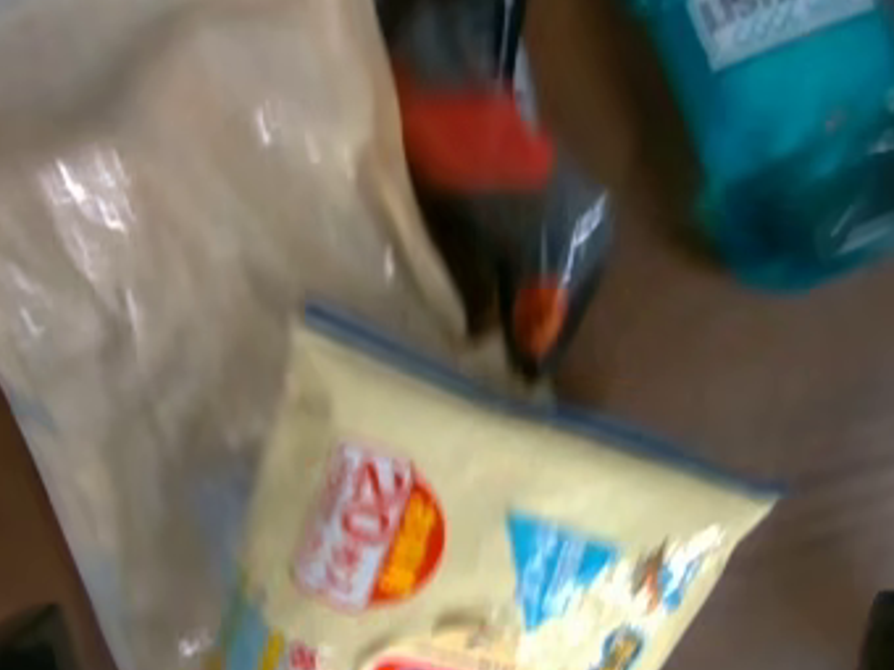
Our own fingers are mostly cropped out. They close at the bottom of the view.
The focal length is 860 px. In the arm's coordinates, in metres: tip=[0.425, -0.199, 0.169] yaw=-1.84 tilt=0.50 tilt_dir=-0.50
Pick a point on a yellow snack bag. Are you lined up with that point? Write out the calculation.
Yellow snack bag: pixel (487, 539)
Where the gripper would land: (412, 497)
Gap right in the picture ≈ 0.019 m
Gap up in the picture ≈ -0.011 m
Picture right, in the arm's axes = (cos(yaw), sin(yaw)) = (cos(-1.84), sin(-1.84)) = (-0.266, -0.964)
Picture up, in the arm's axes = (-sin(yaw), cos(yaw)) = (0.964, -0.266)
Move = gap right × picture right + gap up × picture up = 0.019 × (-0.266, -0.964) + (-0.011) × (0.964, -0.266) = (-0.016, -0.015) m
Target = tip + move = (0.425, -0.199) + (-0.016, -0.015) = (0.409, -0.214) m
Distance to move = √((-0.016)² + (-0.015)²) = 0.022 m
Lined up (within 0.02 m)? 0.022 ≥ 0.02, so no
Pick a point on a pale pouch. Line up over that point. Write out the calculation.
Pale pouch: pixel (67, 74)
Where the gripper would land: (412, 497)
Gap right in the picture ≈ -0.088 m
Gap up in the picture ≈ 0.104 m
Picture right, in the arm's axes = (cos(yaw), sin(yaw)) = (cos(-1.84), sin(-1.84)) = (-0.266, -0.964)
Picture up, in the arm's axes = (-sin(yaw), cos(yaw)) = (0.964, -0.266)
Move = gap right × picture right + gap up × picture up = -0.088 × (-0.266, -0.964) + 0.104 × (0.964, -0.266) = (0.124, 0.057) m
Target = tip + move = (0.425, -0.199) + (0.124, 0.057) = (0.549, -0.142) m
Distance to move = √(0.124² + 0.057²) = 0.136 m
Lined up to begin with (within 0.02 m)? 0.136 ≥ 0.02, so no
